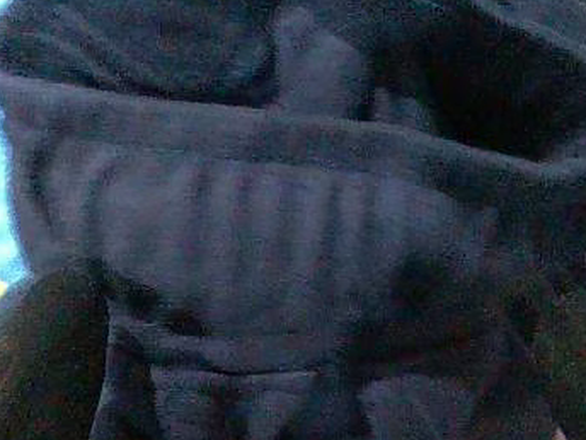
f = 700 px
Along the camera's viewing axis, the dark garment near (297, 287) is 10.2 cm out.
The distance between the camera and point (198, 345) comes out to 10.7 cm.
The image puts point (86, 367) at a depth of 8.7 cm.
